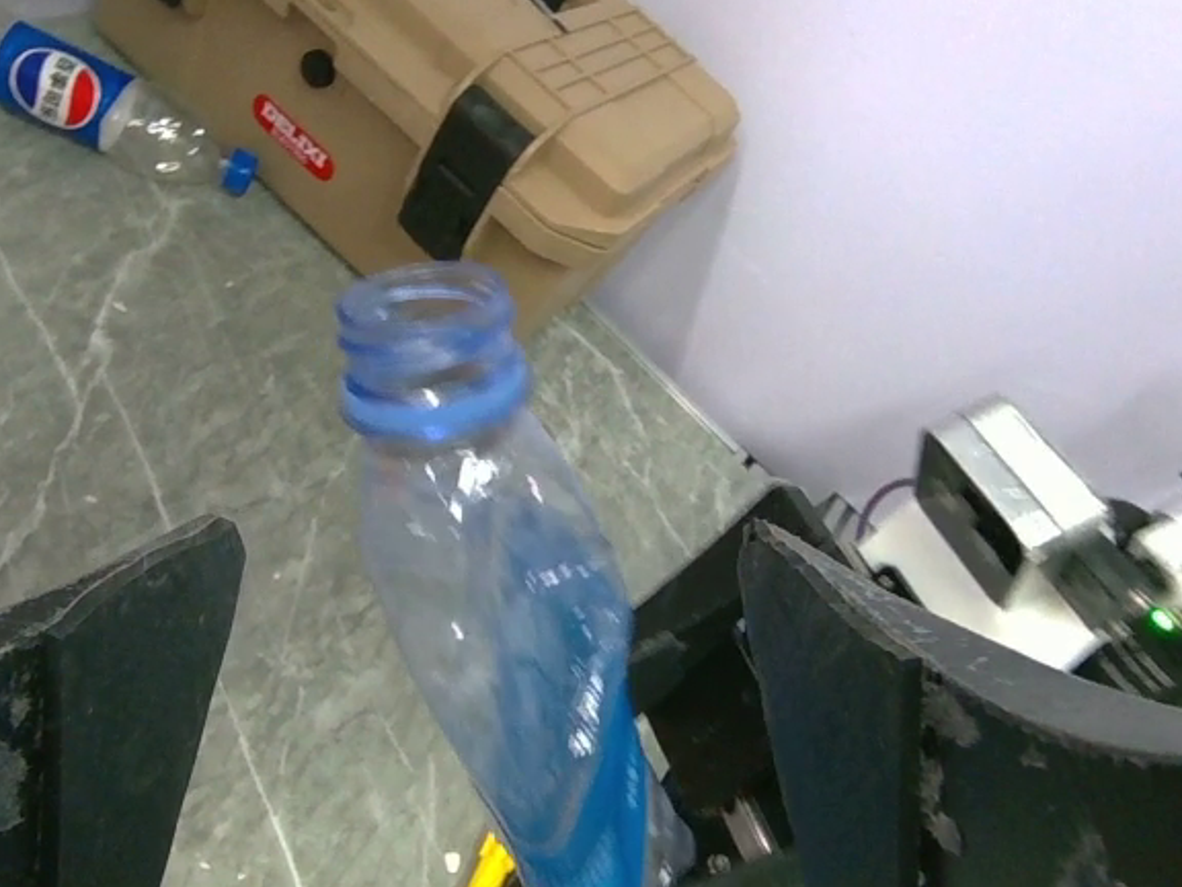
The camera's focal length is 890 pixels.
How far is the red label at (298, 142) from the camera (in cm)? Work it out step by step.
Actual size ≈ 7.5 cm
Opposite edges: (255, 103), (332, 174)
Apparent size = √((332 − 255)² + (174 − 103)²) = 105 px
Depth = focal length × actual size / apparent size = 890 × 7.5 / 105 = 63.6 cm
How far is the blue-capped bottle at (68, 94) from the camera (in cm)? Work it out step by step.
Actual size ≈ 5.7 cm
Opposite edges: (52, 131), (87, 52)
Apparent size = √((87 − 52)² + (131 − 52)²) = 86 px
Depth = focal length × actual size / apparent size = 890 × 5.7 / 86 = 59.0 cm
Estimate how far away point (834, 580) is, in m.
0.112
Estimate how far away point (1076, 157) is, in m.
0.577
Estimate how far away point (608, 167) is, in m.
0.514
